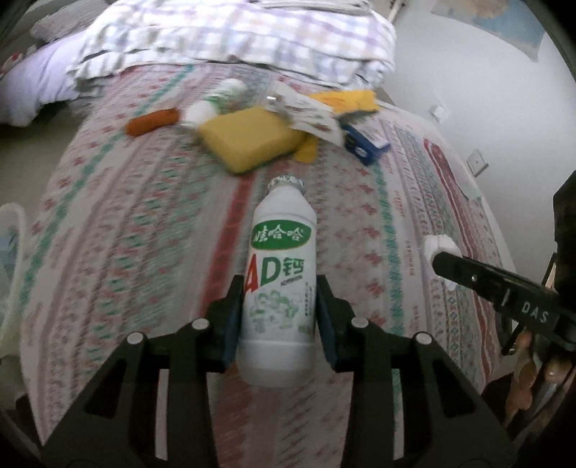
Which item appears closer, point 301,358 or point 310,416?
point 301,358

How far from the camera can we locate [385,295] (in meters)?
0.17

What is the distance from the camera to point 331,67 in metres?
0.29

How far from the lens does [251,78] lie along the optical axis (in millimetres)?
302

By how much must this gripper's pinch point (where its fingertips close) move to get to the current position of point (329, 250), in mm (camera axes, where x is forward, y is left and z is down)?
(46, -40, -16)

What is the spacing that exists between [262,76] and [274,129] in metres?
0.20

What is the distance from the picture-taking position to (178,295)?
12.8cm

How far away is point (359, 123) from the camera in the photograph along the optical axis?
262 mm

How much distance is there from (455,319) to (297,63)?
0.41 metres

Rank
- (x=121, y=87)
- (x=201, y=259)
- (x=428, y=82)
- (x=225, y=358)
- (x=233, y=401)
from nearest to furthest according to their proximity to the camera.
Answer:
(x=225, y=358) < (x=233, y=401) < (x=201, y=259) < (x=121, y=87) < (x=428, y=82)

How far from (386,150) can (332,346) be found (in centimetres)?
26.4

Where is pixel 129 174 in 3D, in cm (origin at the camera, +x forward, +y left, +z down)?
(16.2, 13.5, -4.7)

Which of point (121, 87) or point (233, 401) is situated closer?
point (233, 401)

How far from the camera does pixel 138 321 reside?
111 mm

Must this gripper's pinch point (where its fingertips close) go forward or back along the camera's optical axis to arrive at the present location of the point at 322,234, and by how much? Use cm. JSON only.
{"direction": "forward", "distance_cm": 5.1}

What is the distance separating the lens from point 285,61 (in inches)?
10.84

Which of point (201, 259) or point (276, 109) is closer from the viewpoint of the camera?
point (201, 259)

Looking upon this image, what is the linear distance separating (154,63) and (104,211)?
0.31 meters

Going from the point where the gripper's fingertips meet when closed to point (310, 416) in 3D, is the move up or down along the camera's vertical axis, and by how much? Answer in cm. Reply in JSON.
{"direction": "down", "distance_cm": 8.9}

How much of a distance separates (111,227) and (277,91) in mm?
218

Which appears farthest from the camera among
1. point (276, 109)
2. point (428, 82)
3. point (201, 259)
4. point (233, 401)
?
point (428, 82)

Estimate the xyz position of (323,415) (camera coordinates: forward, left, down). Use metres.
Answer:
(0.106, -0.029, 0.126)

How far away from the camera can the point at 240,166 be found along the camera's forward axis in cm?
17.6

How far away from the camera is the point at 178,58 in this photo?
0.842 feet

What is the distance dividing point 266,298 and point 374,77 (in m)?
0.39

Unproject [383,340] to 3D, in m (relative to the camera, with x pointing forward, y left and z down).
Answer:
(0.065, -0.037, 0.040)

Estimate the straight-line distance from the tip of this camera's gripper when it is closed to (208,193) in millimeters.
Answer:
96
